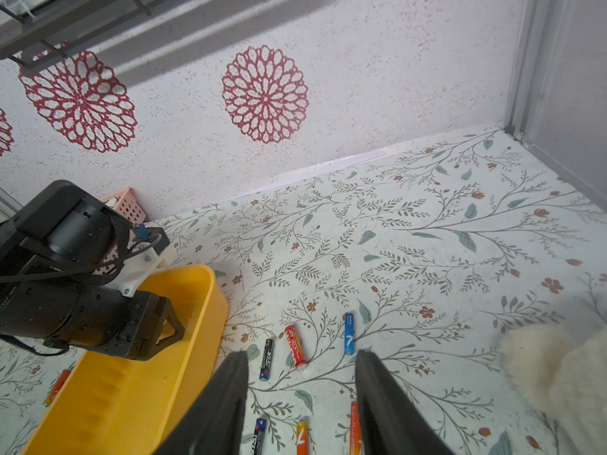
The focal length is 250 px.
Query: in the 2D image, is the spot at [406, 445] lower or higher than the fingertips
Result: lower
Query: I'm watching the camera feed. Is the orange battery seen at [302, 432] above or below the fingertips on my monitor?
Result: below
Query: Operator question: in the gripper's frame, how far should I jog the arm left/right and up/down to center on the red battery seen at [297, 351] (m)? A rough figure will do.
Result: left: 0.01, then down: 0.16
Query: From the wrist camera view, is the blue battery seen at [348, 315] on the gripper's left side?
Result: no
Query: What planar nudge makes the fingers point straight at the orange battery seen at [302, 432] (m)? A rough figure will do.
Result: right: 0.00, then down: 0.18
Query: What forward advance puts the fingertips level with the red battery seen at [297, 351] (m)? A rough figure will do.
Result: 0.14
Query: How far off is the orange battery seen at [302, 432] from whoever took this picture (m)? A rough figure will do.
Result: 0.24
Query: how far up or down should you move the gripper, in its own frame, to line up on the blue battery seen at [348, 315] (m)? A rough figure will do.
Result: down: 0.14
